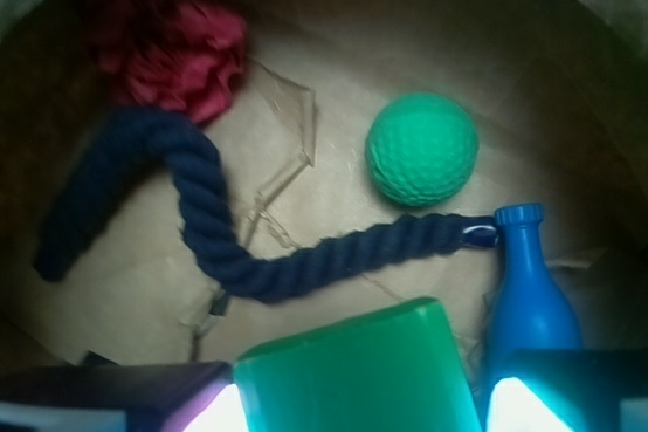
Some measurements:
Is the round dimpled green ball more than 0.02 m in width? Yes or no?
yes
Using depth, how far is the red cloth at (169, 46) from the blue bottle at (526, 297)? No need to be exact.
0.15 m
